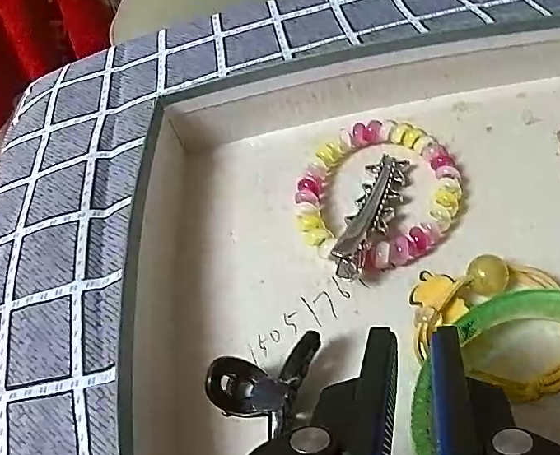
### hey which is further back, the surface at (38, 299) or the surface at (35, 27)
surface at (35, 27)

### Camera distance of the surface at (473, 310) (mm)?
137

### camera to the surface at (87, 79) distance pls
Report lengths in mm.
315

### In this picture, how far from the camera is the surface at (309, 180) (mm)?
193

